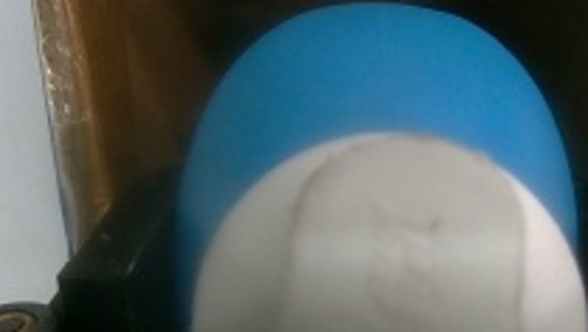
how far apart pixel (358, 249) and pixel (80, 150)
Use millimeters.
50 mm
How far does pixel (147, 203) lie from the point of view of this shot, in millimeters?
87 mm
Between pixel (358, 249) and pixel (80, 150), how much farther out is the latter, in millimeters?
29 mm
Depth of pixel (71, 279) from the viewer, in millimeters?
69 mm
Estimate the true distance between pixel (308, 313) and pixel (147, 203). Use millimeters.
34 mm
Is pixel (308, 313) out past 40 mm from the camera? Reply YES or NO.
YES
